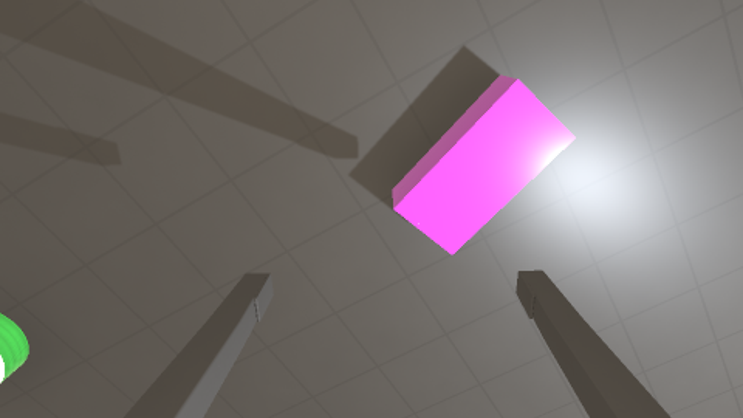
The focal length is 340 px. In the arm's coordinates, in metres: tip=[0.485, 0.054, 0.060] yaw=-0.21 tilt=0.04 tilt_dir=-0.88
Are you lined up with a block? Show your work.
Block: pixel (480, 163)
Where the gripper would land: (390, 200)
Error right in the image ≈ 0.044 m
Error up in the image ≈ 0.032 m
Image right, in the arm's axes = (cos(yaw), sin(yaw)) = (cos(-0.21), sin(-0.21)) = (0.978, -0.208)
Image up, in the arm's axes = (-sin(yaw), cos(yaw)) = (0.208, 0.978)
Move = error right * image right + error up * image up = 0.044 * (0.978, -0.208) + 0.032 * (0.208, 0.978) = (0.050, 0.022) m
Target = tip + move = (0.485, 0.054) + (0.050, 0.022) = (0.535, 0.076) m
Distance to move = sqrt(0.050^2 + 0.022^2) = 0.055 m
Lined up (within 0.02 m)? 0.055 >= 0.02, so no
